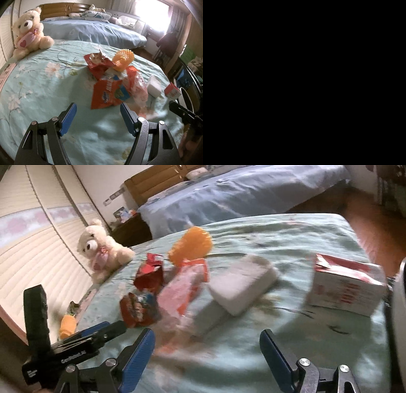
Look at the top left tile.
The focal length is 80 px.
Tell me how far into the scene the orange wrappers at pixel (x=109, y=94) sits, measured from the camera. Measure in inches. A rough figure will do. Around 6 inches
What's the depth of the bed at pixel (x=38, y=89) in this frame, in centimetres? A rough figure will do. Around 14 centimetres
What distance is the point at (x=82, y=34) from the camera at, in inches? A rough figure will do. Around 14 inches
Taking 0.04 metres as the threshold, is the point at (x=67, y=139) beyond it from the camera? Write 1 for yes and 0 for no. 1
